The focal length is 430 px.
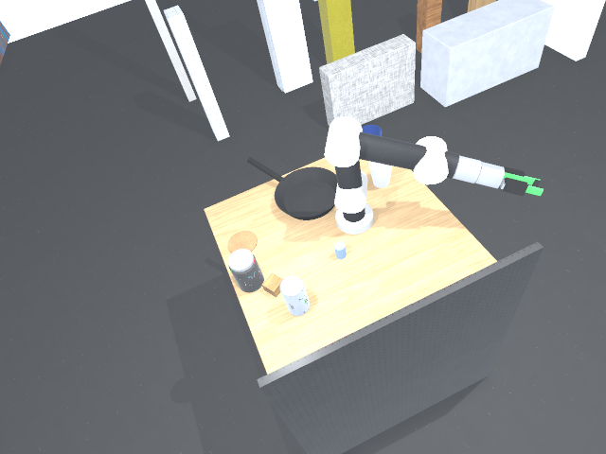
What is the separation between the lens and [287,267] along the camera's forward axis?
1379mm

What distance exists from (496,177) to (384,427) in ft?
3.280

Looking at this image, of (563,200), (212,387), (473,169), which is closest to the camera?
(473,169)

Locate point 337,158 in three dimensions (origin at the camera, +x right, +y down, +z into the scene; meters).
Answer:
(0.094, -0.186, 1.177)

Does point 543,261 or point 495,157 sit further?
point 495,157

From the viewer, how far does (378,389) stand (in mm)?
1287

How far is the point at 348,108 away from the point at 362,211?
1468 mm

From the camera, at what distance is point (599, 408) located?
157.5cm

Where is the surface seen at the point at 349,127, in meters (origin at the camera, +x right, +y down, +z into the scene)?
(0.126, -0.268, 1.165)

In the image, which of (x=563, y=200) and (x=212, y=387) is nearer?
(x=212, y=387)

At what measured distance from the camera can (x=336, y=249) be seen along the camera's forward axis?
1.331 metres

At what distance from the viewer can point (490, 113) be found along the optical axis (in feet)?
8.778

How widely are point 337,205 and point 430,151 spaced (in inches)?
12.27

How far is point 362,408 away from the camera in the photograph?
1349 mm

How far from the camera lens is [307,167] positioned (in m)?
1.588

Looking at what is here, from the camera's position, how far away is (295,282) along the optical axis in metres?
1.192

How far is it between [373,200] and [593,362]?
1.086 m
